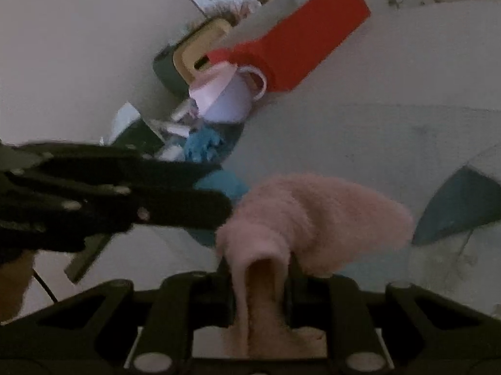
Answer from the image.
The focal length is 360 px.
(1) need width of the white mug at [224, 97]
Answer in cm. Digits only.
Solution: 11.8
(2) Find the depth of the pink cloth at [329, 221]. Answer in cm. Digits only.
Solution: 14.3
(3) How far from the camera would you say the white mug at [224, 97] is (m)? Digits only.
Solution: 0.561
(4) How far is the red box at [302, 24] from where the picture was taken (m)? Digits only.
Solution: 0.579
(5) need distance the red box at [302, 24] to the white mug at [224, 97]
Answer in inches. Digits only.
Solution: 7.3
